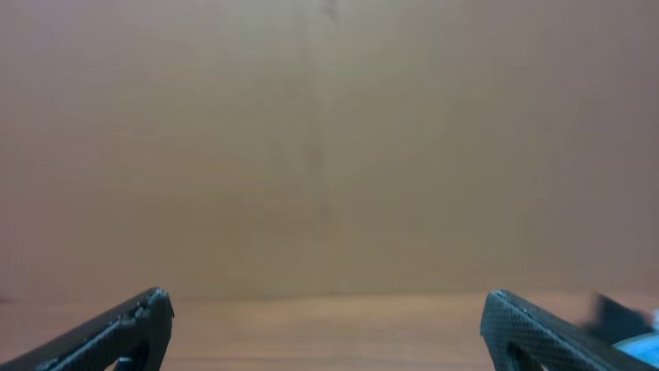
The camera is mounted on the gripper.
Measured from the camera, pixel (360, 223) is 23.9 inches away.
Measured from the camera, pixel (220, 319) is 25.4 inches away.
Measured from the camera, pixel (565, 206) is 21.5 inches away.
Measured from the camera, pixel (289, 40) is 20.7 inches away.
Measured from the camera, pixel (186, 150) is 24.1 inches away.
